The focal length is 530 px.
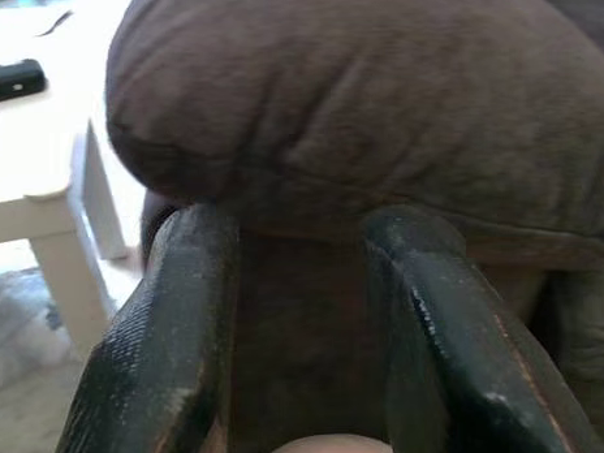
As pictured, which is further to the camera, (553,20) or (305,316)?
(305,316)

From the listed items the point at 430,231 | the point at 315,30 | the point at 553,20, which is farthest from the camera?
the point at 553,20

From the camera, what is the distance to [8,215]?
1.531ft

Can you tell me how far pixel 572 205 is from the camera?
216 mm

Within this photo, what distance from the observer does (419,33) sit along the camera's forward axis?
189 millimetres

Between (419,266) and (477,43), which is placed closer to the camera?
(419,266)

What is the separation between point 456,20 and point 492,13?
0.021 meters

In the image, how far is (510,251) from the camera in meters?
0.227

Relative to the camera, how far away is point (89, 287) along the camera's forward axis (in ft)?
1.796

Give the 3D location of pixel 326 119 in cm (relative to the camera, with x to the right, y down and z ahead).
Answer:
(0.8, -3.8, 18.3)

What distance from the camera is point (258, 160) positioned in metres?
0.189

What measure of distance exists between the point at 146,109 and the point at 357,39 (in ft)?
0.260

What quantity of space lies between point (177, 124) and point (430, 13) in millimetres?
102

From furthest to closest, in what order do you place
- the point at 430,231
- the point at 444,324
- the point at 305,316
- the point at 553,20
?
the point at 305,316
the point at 553,20
the point at 430,231
the point at 444,324

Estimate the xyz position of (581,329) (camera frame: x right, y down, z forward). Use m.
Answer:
(0.154, 0.057, 0.307)

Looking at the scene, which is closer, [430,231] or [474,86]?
[430,231]

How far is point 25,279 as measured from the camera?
2.869 feet

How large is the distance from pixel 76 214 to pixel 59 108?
193 millimetres

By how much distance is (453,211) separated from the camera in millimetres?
205

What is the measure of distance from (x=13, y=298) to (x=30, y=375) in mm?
161

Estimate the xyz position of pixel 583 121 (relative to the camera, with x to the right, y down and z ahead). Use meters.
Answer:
(0.109, -0.041, 0.209)

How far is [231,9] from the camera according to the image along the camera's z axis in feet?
0.597

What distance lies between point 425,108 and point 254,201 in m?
0.071
